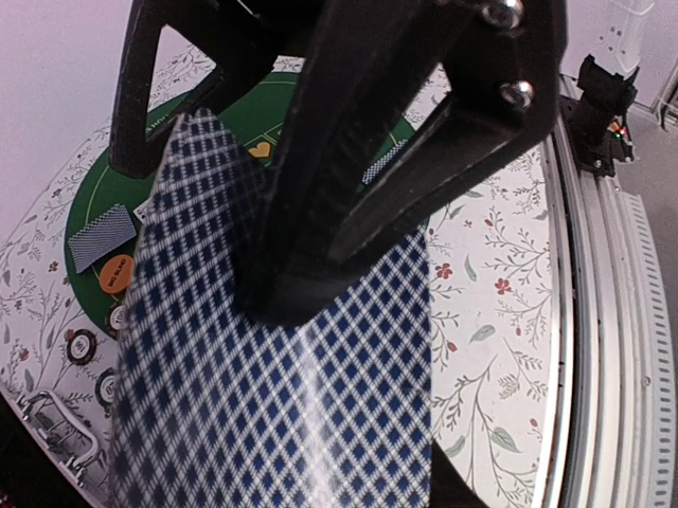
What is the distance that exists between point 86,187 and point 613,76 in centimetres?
74.9

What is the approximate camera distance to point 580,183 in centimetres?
41.6

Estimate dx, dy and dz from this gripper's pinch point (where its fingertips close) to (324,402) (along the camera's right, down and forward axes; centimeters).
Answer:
(-0.2, -2.6, -3.6)

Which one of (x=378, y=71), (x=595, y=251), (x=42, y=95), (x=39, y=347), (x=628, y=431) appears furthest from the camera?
(x=42, y=95)

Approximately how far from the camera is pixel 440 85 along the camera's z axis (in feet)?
1.754

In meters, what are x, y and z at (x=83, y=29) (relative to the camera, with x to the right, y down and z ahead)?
(-0.407, -0.354, 0.405)

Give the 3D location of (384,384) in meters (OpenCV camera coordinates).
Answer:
(0.009, 0.025, 0.064)

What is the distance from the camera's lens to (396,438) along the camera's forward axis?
0.192 ft

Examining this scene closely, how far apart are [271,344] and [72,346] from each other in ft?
1.199

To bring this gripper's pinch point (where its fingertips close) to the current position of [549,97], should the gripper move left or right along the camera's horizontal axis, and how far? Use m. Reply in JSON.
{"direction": "right", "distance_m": 0.042}

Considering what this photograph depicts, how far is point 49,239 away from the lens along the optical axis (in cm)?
37.9

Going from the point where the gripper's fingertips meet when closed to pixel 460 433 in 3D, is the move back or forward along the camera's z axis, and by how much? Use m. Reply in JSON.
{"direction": "forward", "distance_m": 0.165}

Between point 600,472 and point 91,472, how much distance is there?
0.459 m

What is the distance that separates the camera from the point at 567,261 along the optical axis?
0.363 metres

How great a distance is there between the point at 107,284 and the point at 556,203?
1.823 ft

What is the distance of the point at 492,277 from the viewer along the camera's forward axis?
1.110ft

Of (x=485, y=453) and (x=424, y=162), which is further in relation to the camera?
(x=485, y=453)

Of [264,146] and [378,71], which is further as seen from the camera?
[264,146]

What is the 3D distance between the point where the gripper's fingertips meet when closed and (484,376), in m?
0.238

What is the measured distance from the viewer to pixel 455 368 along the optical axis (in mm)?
290

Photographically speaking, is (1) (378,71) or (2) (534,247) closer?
(1) (378,71)

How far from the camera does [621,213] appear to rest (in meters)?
0.382

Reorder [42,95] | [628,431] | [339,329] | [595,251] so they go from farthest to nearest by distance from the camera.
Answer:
[42,95], [595,251], [628,431], [339,329]

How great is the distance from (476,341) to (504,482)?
130 millimetres

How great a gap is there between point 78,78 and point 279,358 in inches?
24.82

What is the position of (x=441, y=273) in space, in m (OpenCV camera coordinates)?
(0.102, 0.024, 0.342)

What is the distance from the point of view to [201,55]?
629 millimetres
